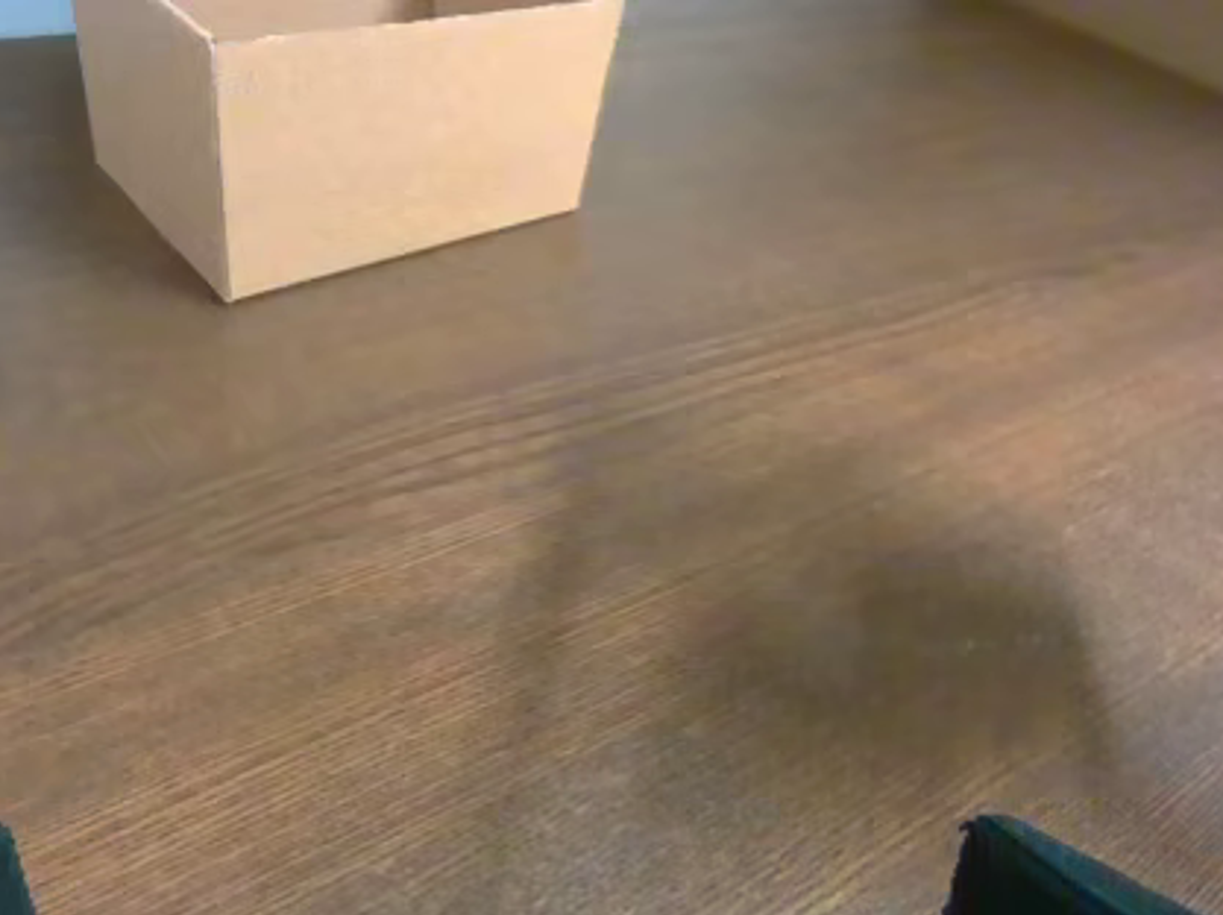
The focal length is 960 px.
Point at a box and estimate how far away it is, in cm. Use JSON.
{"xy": [332, 133], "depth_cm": 35.8}
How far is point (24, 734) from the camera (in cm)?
24.3
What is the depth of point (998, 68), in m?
0.740
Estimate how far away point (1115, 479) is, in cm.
38.7
